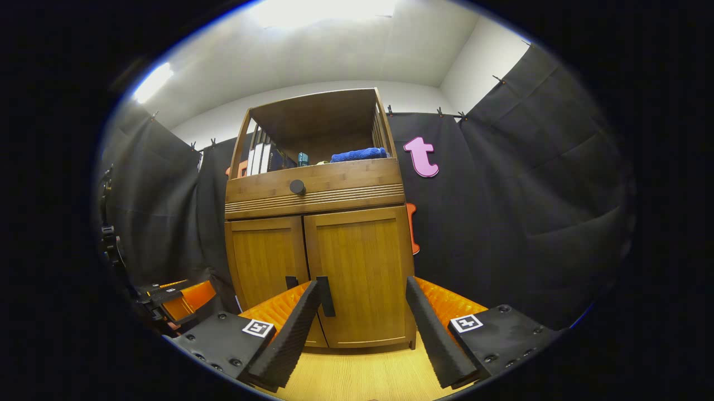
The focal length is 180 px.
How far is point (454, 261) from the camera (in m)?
0.902
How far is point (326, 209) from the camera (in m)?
0.478
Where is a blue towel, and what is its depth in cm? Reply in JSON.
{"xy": [372, 152], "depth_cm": 55.3}
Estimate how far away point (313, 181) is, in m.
0.497
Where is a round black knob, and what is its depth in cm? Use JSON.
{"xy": [298, 190], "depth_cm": 45.1}
